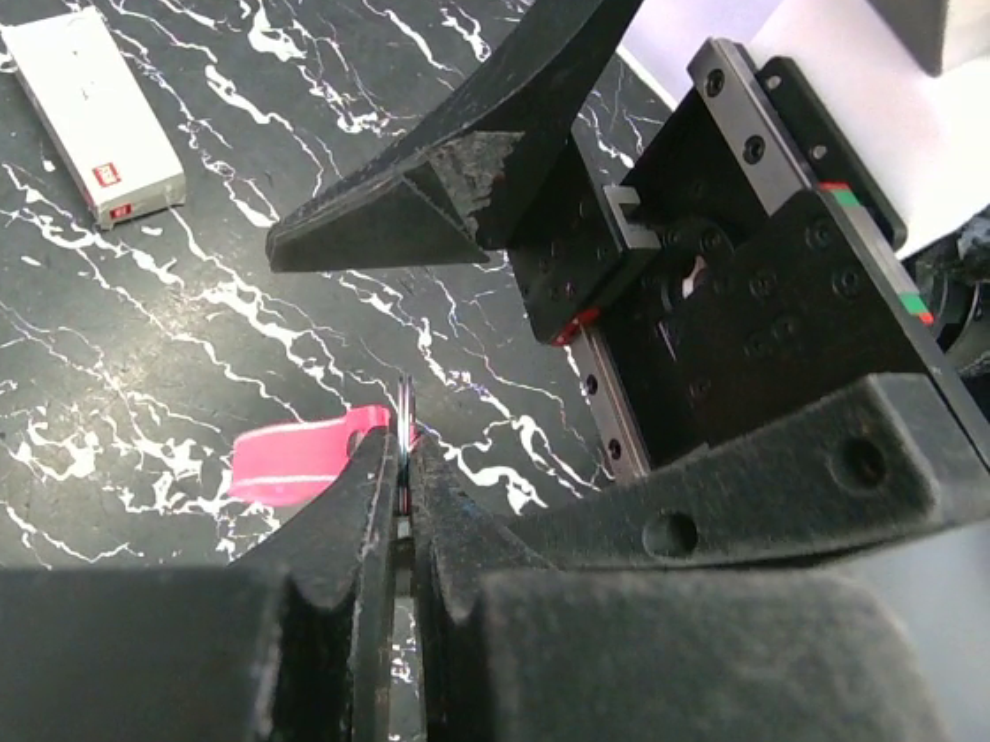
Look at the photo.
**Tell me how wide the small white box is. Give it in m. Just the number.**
0.056

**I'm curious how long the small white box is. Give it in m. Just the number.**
0.118

